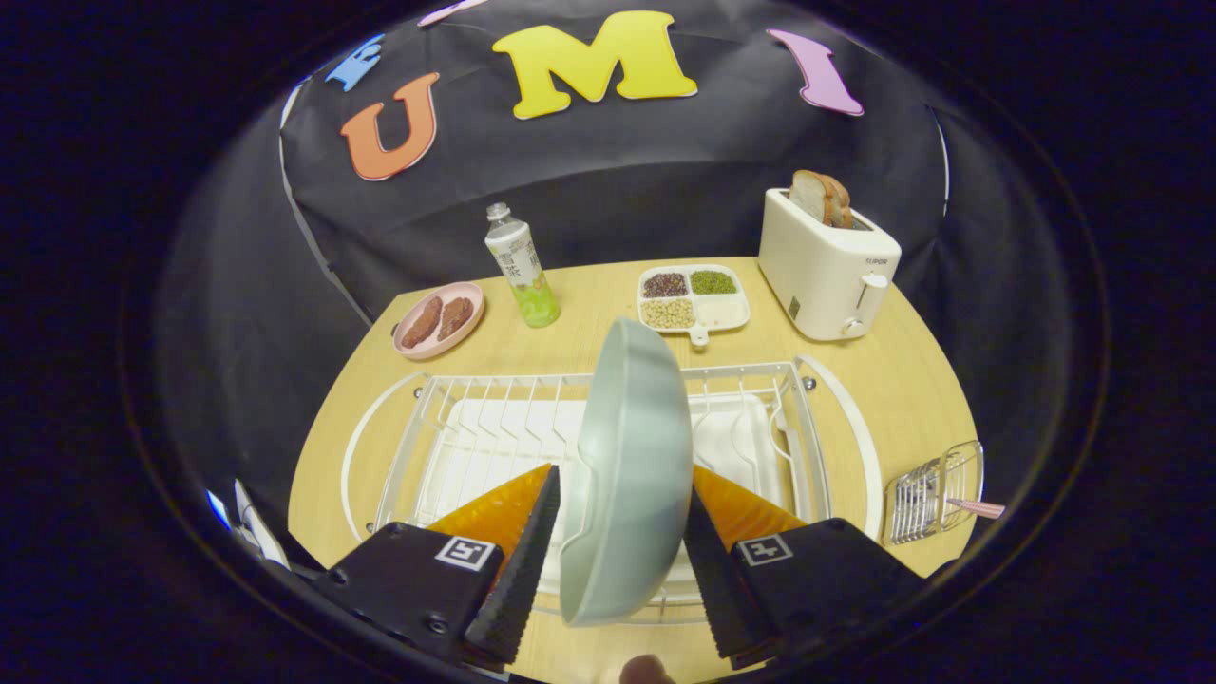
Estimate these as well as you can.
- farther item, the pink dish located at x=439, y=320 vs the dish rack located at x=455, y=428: pink dish
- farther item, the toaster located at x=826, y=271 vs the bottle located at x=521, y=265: bottle
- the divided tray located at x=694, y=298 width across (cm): 17.9
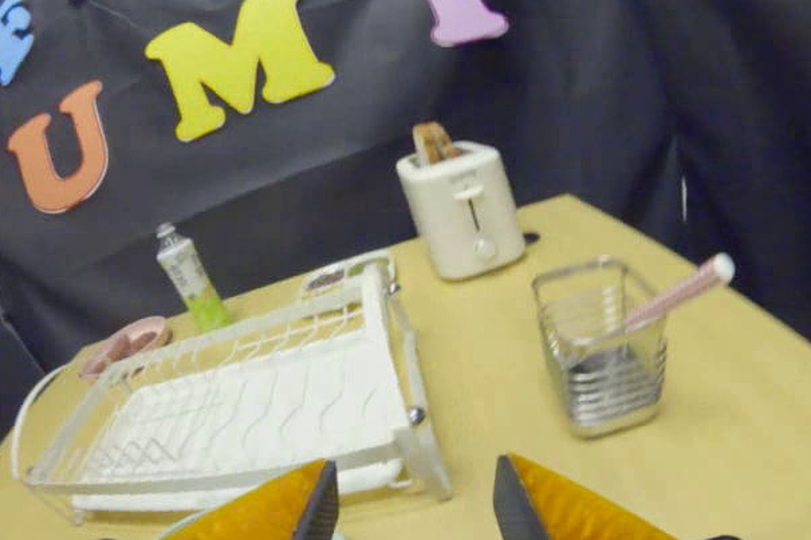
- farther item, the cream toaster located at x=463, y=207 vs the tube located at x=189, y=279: tube
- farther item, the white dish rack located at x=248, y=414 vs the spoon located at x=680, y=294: white dish rack
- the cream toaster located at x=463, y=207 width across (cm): 13.3
